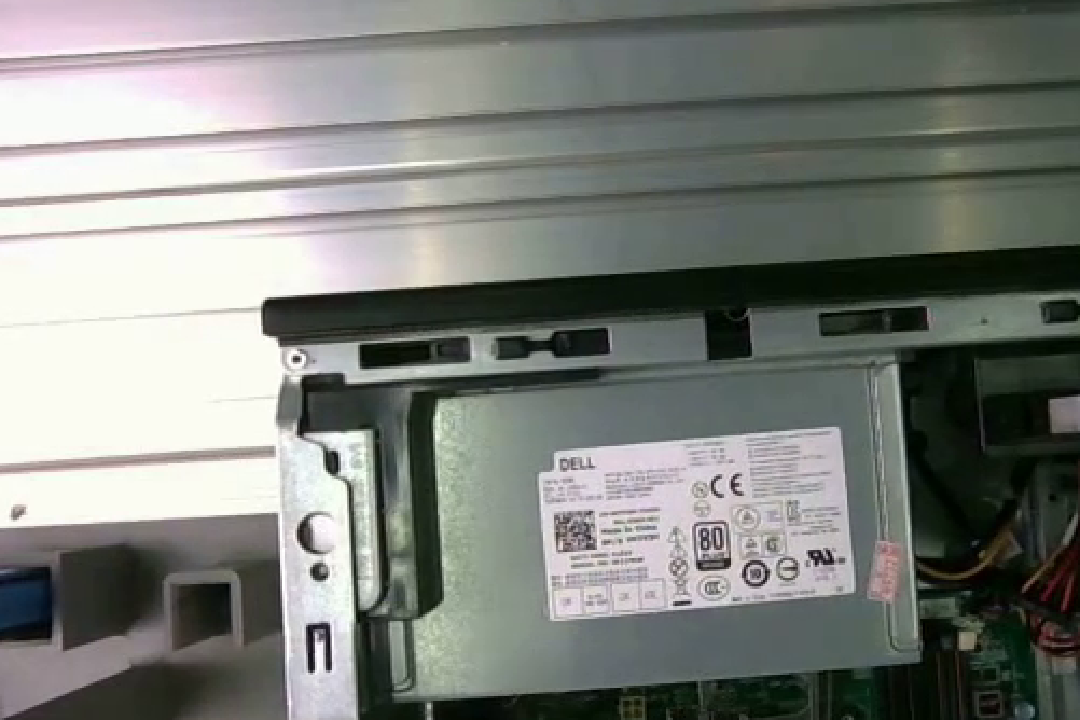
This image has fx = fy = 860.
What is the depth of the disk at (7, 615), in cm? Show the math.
Real span ~ 2.6 cm
Opposite edges: (7, 570), (7, 641)
Apparent span = 641 - 570 = 71 px
Depth = focal length * real span / apparent span = 860 * 2.6 / 71 = 31.5 cm
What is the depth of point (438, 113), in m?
0.380
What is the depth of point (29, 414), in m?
0.371
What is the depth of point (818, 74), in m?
0.384
